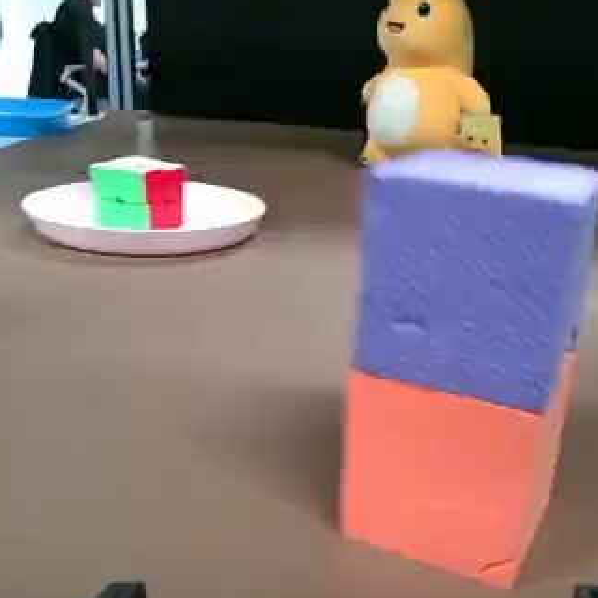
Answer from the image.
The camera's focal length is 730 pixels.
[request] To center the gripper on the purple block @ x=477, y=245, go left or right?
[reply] right
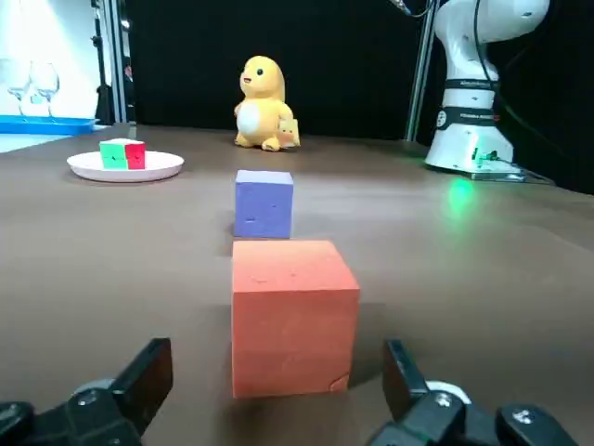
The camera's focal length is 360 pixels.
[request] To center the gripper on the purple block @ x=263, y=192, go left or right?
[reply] left
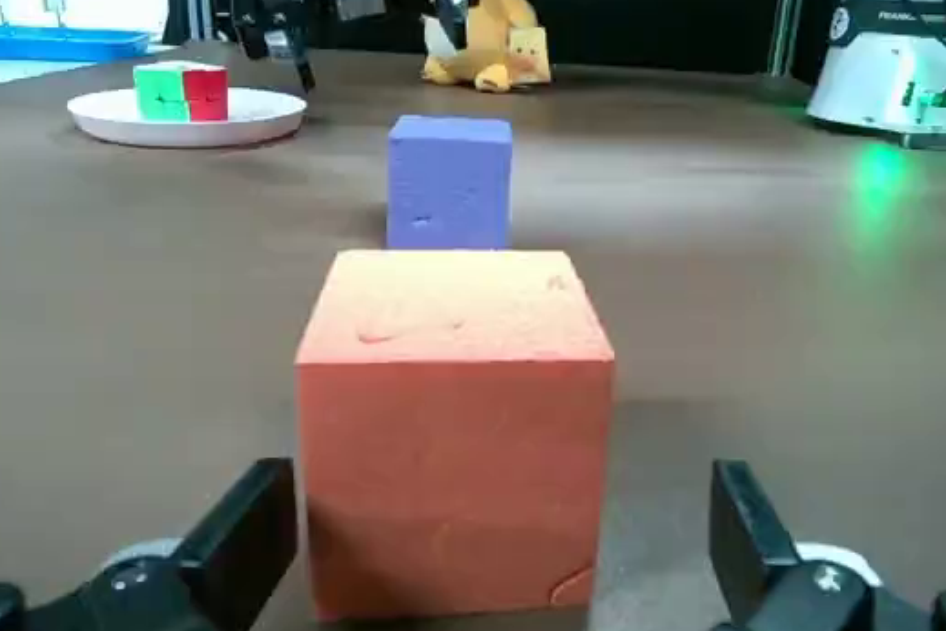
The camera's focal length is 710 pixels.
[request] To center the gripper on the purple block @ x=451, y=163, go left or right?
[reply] left
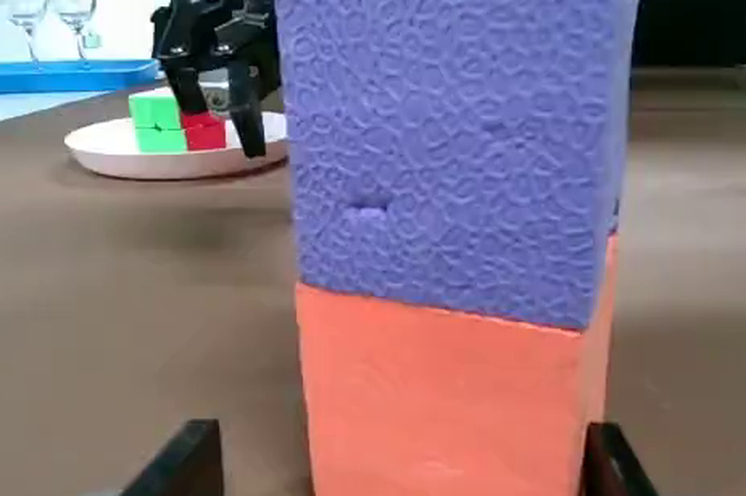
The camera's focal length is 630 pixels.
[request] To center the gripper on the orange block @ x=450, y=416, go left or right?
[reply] right
